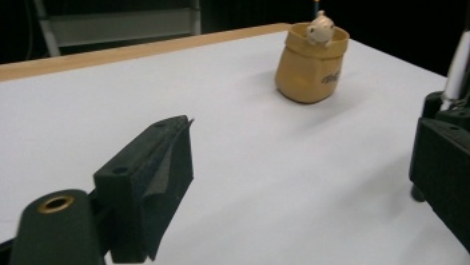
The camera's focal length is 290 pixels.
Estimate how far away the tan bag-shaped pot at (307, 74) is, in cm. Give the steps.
True span ≈ 7.0 cm
Opposite edges: (282, 54), (339, 70)
Span in the image = √((339 - 282)² + (70 - 54)²) = 59 px
Depth = focal length × true span / span in the image = 290 × 7.0 / 59 = 34.4 cm
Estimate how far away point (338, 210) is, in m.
0.23
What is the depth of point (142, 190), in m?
0.07
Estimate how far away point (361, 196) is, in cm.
24.4
